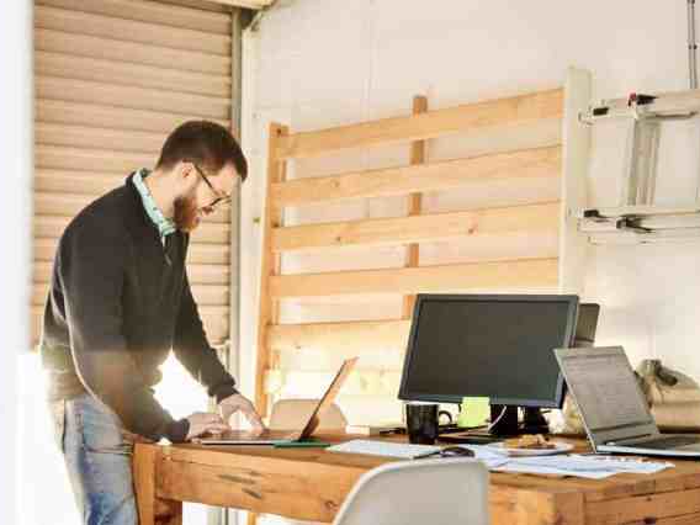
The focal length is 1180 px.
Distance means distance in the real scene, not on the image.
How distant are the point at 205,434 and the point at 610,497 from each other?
136 centimetres

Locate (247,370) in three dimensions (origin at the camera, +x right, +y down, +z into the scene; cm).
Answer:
(-52, 54, 592)

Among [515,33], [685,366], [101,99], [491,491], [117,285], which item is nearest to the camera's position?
[491,491]

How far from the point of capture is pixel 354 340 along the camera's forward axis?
5.21 meters

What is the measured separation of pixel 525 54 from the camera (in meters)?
4.69

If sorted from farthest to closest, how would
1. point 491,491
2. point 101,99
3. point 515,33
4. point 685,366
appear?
1. point 101,99
2. point 515,33
3. point 685,366
4. point 491,491

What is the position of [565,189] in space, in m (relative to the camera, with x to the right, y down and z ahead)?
(0.78, -0.27, 4.28)

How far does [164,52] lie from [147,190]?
2675mm

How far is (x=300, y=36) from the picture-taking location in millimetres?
5799

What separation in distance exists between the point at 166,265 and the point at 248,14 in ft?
9.94

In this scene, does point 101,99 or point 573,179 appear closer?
point 573,179

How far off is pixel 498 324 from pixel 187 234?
0.95m

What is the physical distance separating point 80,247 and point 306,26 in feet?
9.90

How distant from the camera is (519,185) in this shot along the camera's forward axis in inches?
185

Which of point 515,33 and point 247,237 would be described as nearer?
point 515,33

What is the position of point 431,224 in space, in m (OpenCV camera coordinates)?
(0.34, -0.15, 4.84)

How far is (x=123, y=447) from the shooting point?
10.3ft

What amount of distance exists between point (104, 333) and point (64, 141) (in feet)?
9.06

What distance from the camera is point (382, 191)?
5.06m

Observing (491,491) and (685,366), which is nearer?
(491,491)

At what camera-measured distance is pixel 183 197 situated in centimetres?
332

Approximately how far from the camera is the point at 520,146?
469 centimetres

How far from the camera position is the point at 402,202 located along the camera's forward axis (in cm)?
522
